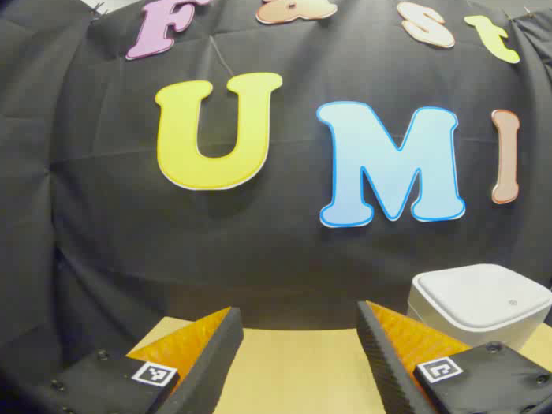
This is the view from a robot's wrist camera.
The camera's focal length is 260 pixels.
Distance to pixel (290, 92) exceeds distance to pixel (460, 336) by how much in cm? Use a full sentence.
Along the optical axis, pixel (290, 92) is offset behind pixel (460, 336) by 36.1 centimeters.
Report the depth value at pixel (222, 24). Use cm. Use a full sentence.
Along the camera's viewing axis, pixel (222, 24) is 57.1 centimeters out.
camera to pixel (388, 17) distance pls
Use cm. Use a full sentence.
From the viewpoint of this photo, pixel (388, 17) is 51.9 centimeters away.
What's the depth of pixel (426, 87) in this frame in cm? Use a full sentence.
Pixel (426, 87) appears at a camera distance of 52.5 centimeters.
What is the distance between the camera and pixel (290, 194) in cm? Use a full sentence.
The camera is separated from pixel (290, 194) by 57.2 centimeters.
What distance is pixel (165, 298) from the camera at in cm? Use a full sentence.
The scene depth at pixel (165, 298) is 61.4 centimeters.
